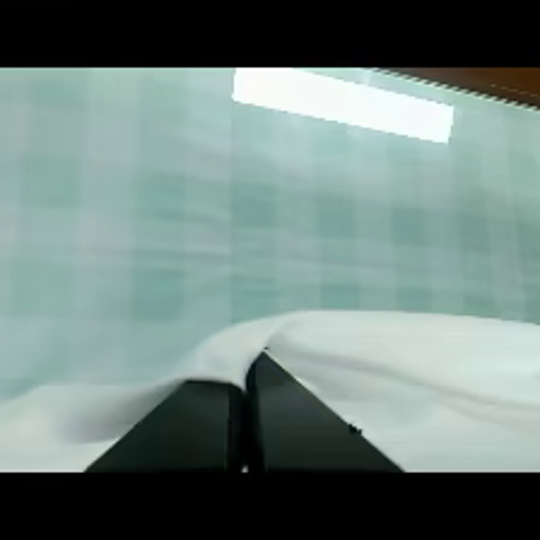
The distance between the camera and the spot at (196, 194) comes out to 43.6 centimetres.
The camera is separated from the spot at (268, 97) by 48.0 centimetres.
Comparing the spot at (155, 131) and the spot at (468, 128), the smaller distance from the camera belongs to the spot at (155, 131).
The depth of the spot at (488, 268) is 55.1 centimetres.
The spot at (39, 254) has a depth from the camera of 37.9 centimetres.
